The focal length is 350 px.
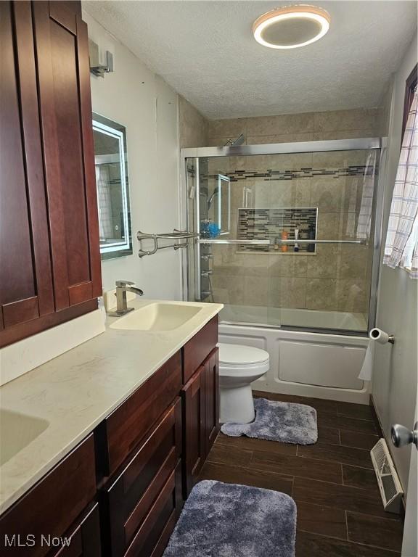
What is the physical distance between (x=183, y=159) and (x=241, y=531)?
2591mm

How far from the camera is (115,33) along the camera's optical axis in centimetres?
191

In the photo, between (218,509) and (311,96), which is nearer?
(218,509)

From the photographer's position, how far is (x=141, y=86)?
226 cm

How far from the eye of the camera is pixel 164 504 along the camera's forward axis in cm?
138

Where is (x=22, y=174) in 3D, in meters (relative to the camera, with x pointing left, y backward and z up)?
(0.57, -1.07, 0.32)

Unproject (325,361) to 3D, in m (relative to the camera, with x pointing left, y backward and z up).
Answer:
(-0.92, -2.77, -0.65)

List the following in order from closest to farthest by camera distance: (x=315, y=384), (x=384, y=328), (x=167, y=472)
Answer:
(x=167, y=472) < (x=384, y=328) < (x=315, y=384)

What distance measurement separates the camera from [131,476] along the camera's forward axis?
3.60 ft

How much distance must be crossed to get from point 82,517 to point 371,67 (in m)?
2.81

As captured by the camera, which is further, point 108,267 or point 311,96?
point 311,96

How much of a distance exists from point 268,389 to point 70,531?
2277 mm

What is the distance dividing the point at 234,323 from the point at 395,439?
89.8 inches

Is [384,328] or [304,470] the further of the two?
[384,328]

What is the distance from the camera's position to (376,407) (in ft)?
8.09

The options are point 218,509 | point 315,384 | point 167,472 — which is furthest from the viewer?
point 315,384

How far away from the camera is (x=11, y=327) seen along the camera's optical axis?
1.08 meters

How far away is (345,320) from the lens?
9.80 feet

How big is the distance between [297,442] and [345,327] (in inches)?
42.6

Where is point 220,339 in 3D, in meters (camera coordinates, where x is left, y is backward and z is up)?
(-0.10, -3.04, -0.53)

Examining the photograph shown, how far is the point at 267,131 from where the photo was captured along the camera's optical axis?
11.3 feet

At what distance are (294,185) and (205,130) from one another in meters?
1.10

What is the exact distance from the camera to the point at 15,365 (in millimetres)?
1113
